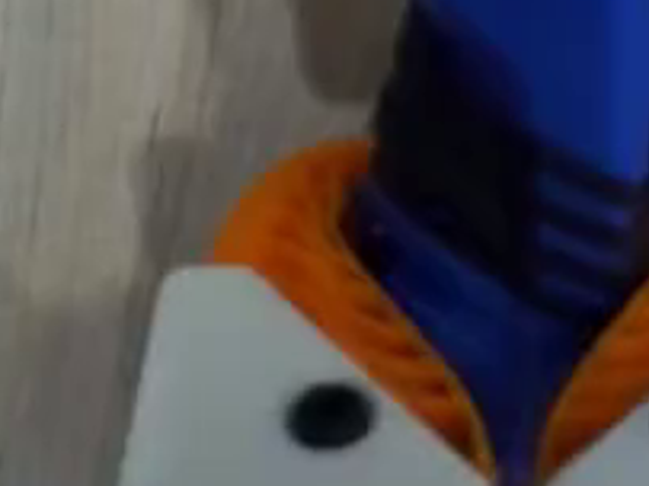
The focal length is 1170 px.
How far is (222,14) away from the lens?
22.6 cm

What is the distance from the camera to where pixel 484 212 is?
16.8 centimetres

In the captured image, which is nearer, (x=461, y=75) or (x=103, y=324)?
(x=461, y=75)

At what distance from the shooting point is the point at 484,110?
162 millimetres

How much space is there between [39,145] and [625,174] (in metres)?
0.126

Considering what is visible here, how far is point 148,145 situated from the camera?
9.45 inches

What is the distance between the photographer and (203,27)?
22.7 cm

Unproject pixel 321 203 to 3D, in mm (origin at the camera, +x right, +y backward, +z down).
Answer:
(0, -179, -6)

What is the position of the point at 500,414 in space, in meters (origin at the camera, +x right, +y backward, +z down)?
(0.026, -0.174, 0.025)

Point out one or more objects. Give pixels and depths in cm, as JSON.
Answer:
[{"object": "screwdriver", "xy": [535, 91], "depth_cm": 15.8}]

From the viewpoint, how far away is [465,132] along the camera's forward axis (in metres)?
0.165

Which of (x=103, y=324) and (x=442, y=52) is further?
(x=103, y=324)

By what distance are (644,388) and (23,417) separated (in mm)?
162

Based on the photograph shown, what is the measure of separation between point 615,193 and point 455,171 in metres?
0.023

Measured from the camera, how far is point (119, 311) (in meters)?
0.261

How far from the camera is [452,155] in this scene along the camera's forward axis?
0.167m
